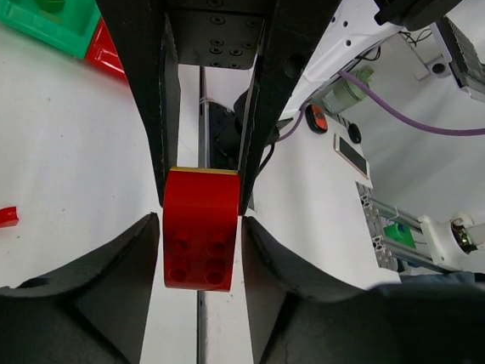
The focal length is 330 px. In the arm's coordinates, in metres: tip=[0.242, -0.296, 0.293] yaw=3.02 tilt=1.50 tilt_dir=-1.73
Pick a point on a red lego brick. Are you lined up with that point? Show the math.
Red lego brick: at (200, 197)
Going straight down, the gripper lands at: (198, 221)
Offset right in the image ≈ -0.007 m
Offset up in the image ≈ 0.003 m
Image right, in the arm's axes = (cos(yaw), sin(yaw)) = (cos(3.02), sin(3.02)) = (-0.993, 0.121)
Image up, in the arm's axes = (-sin(yaw), cos(yaw)) = (-0.121, -0.993)
Move = offset right · image right + offset up · image up = -0.007 · (-0.993, 0.121) + 0.003 · (-0.121, -0.993) = (0.007, -0.004) m
Target = tip + move = (0.242, -0.296) + (0.007, -0.004) = (0.249, -0.300) m
Distance to move = √(0.007² + (-0.004)²) = 0.008 m
Lined up (within 0.02 m)? 0.008 < 0.02, so yes
